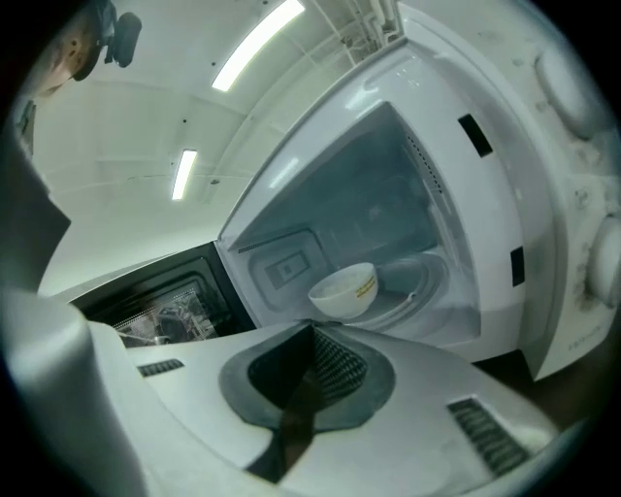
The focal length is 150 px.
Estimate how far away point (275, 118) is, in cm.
231.5
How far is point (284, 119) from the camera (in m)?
2.439
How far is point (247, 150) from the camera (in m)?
2.821
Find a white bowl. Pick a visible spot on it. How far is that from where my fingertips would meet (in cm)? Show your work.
Where the fingertips would meet: pixel (303, 316), depth: about 10.7 cm
White bowl: pixel (345, 294), depth: about 15.2 cm
Ahead = object depth - fingertip depth = 15.2 - 10.7 = 4.5 cm
Right of the fingertips: about 4.3 cm
Down from the fingertips: about -0.3 cm
Straight-line distance = sqrt(ahead^2 + right^2 + down^2) = sqrt(4.5^2 + 4.3^2 + (-0.3)^2) = 6.2 cm
